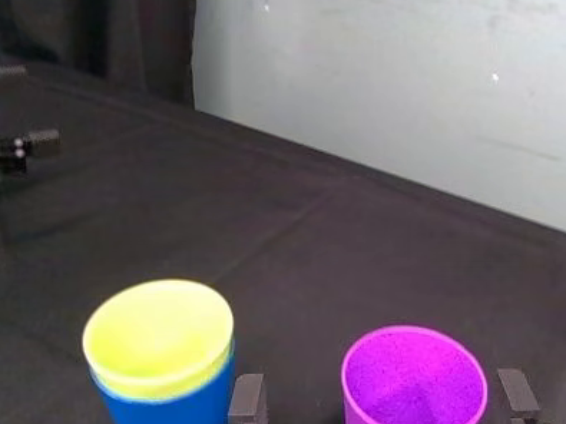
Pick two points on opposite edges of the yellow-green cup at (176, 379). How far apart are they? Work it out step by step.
Physical size ≈ 5.7 cm
Endpoints: (109, 412), (234, 352)
Size in pixels = √((234 - 109)² + (412 - 352)²) = 139 px
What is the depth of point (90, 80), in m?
0.783
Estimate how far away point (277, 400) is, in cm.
33.4
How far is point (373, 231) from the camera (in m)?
0.494
